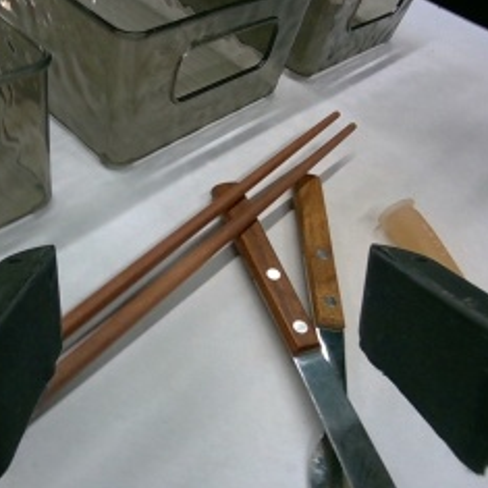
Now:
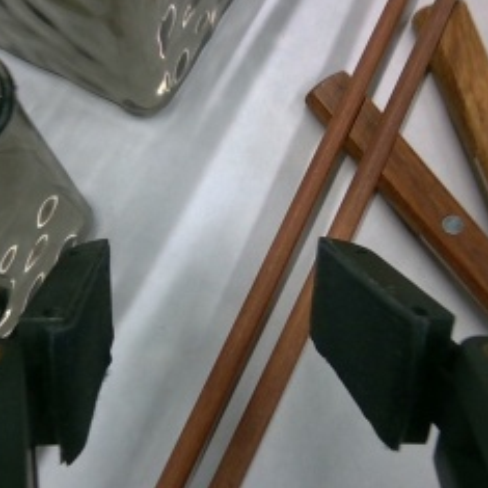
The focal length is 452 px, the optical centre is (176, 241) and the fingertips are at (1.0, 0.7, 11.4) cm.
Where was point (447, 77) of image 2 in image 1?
[299, 209]
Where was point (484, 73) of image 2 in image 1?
[320, 212]
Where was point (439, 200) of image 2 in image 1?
[269, 258]
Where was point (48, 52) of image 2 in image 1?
[71, 111]
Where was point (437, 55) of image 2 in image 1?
[297, 197]
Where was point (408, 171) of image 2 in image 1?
[256, 239]
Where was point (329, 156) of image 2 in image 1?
[210, 213]
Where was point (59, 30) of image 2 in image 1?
[82, 93]
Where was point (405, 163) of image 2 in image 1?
[257, 235]
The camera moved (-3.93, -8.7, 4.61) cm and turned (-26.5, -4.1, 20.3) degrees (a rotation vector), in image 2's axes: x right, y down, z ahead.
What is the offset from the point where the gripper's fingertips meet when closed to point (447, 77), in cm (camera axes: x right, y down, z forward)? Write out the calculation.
Same point in image 1: (299, 209)
Lens distortion: small
Corrected for the turn = (299, 209) rotated by (26.5, 4.1, -20.3) degrees = (296, -85)
Parallax in y = -85 - 77 = -162 px
Pixels from centre = -85 - 241 = -326 px
Depth = (focal length * move down - pixels from centre * move ahead) / parallax = (452 * (-8.7) - (-326) * 4.61) / (-162) = (-3932.4 - (-1502.86)) / (-162) = -2429.54 / (-162) = 15.0 cm
Right of the camera = (x - centre x) * depth / focal length = (447 - 176) * 15.0 / 452 = 9.0 cm
Down from the camera = (y - centre y) * depth / focal length = (77 - 241) * 15.0 / 452 = -5.4 cm
Offset = (right, down, depth) - fingertips = (9.0, -5.4, 15.0) - (1.0, 0.7, 11.4) = (8.0, -6.1, 3.6) cm
Between the fingers? no
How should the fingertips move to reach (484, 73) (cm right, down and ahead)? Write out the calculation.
Same point in image 1: (320, 212)
Lens distortion: small
Corrected for the turn = (320, 212) rotated by (26.5, 4.1, -20.3) degrees = (321, -92)
Parallax in y = -92 - 73 = -165 px
Pixels from centre = -92 - 241 = -333 px
Depth = (focal length * move down - pixels from centre * move ahead) / parallax = (452 * (-8.7) - (-333) * 4.61) / (-165) = (-3932.4 - (-1535.13)) / (-165) = -2397.27 / (-165) = 14.5 cm
Right of the camera = (x - centre x) * depth / focal length = (484 - 176) * 14.5 / 452 = 9.9 cm
Down from the camera = (y - centre y) * depth / focal length = (73 - 241) * 14.5 / 452 = -5.4 cm
Offset = (right, down, depth) - fingertips = (9.9, -5.4, 14.5) - (1.0, 0.7, 11.4) = (8.9, -6.1, 3.1) cm
Between the fingers? no
